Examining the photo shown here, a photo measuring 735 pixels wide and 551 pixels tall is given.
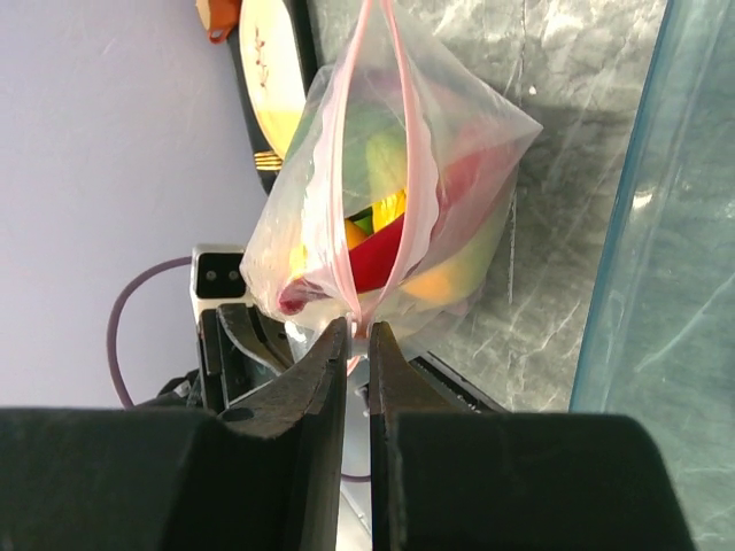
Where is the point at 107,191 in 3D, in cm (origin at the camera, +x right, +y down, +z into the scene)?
(-38.0, -11.6, 63.2)

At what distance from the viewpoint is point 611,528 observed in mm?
29

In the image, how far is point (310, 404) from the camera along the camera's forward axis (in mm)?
80

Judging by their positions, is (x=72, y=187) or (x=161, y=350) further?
(x=161, y=350)

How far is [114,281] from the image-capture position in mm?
677

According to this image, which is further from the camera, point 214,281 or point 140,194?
point 140,194

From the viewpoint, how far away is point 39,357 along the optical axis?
2.158 feet

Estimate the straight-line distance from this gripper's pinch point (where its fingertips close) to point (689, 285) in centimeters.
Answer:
17.6

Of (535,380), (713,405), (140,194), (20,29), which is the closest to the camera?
(713,405)

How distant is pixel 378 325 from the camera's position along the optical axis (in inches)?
5.31

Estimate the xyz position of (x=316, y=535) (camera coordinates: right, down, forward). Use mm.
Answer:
(-10, 43, 74)

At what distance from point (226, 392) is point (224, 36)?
50.8 centimetres

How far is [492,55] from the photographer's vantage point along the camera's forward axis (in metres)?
0.280

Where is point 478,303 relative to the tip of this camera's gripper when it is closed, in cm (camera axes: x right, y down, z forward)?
(8.9, 0.7, 22.2)

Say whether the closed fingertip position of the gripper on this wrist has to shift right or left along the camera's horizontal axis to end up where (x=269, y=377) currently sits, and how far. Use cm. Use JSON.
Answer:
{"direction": "left", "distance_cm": 6.6}

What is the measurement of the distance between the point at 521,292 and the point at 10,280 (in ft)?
2.189

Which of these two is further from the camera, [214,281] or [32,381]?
[32,381]

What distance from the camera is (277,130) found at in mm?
610

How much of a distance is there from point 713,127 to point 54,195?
71.2cm

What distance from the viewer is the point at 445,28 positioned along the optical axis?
30.6 cm

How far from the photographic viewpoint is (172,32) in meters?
0.609

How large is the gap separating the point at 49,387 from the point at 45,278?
0.178 m

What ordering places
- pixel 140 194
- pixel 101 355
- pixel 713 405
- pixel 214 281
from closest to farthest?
1. pixel 713 405
2. pixel 214 281
3. pixel 140 194
4. pixel 101 355

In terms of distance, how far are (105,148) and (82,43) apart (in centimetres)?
13.0

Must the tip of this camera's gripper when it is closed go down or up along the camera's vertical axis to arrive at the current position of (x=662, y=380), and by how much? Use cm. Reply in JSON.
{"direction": "down", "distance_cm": 4.2}

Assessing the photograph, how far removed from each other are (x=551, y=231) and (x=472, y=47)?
129mm

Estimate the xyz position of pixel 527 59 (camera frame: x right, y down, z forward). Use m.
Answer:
(0.087, -0.124, 0.258)
